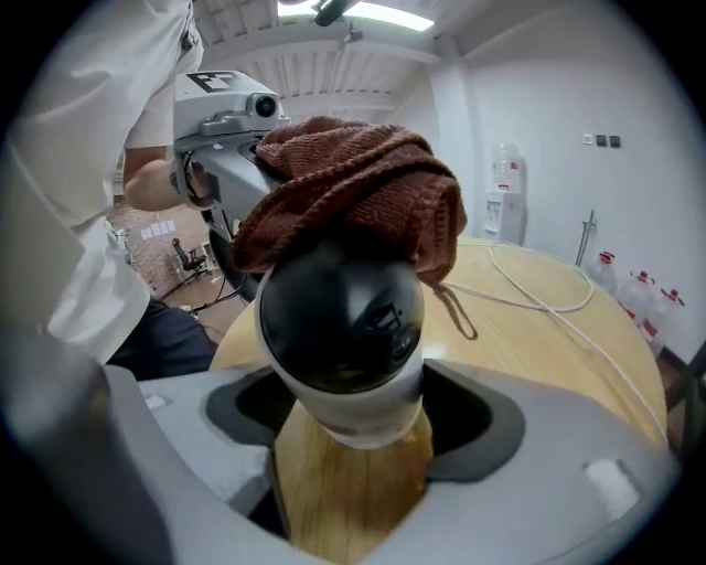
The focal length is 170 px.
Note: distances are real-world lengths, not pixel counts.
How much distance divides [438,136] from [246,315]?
9.333ft

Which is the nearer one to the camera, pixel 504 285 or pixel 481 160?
pixel 504 285

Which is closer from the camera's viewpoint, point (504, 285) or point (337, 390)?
point (337, 390)

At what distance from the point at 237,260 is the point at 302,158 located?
0.202ft

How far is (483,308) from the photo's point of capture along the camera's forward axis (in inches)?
6.33

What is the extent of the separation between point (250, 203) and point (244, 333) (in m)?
0.18

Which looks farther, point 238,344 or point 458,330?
point 238,344

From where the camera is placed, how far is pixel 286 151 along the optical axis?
76 millimetres

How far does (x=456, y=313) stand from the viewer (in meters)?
0.16

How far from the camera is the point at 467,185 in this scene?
1.51 meters

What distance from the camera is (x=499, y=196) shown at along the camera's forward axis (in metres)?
1.11

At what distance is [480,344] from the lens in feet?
0.40

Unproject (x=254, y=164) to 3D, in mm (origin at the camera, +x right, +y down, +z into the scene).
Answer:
(-72, -80, 92)

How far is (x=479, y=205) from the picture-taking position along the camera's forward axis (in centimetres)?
146.6

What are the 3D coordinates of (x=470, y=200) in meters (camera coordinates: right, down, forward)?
(1.252, -0.886, 1.541)

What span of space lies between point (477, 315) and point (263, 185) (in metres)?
0.22

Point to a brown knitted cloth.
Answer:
(353,182)

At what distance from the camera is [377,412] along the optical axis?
0.154 ft
